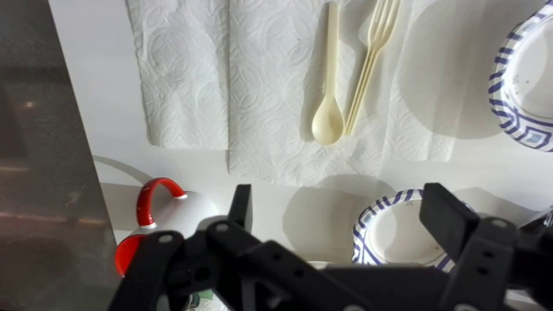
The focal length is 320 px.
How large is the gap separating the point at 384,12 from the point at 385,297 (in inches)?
11.68

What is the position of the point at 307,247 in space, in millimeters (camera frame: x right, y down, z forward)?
(40, 123, 431)

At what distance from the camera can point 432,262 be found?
394mm

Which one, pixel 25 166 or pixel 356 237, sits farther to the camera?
pixel 25 166

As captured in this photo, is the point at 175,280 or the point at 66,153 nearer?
the point at 175,280

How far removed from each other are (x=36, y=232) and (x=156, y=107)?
5.923ft

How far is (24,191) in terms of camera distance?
5.291 feet

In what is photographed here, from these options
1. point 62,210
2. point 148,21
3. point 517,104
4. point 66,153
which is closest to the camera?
point 517,104

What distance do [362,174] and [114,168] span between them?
1.094 feet

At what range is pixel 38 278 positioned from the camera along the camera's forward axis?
1.844m

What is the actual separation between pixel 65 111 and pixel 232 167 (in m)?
1.347

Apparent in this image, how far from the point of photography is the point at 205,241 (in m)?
0.113

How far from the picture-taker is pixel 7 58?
1346mm

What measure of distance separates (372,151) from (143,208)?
0.262m

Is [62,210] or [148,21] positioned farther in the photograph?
[62,210]

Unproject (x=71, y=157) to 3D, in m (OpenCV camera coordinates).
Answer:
(-0.970, -0.001, 1.488)

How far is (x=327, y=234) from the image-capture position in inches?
16.45

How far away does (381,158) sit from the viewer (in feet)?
1.198

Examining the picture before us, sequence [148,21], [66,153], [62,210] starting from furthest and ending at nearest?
1. [62,210]
2. [66,153]
3. [148,21]

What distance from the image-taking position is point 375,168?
371mm

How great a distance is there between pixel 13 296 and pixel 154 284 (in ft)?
8.457

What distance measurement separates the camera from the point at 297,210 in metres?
0.412

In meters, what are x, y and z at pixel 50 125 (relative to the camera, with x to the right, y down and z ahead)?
(-1.034, -0.149, 1.440)
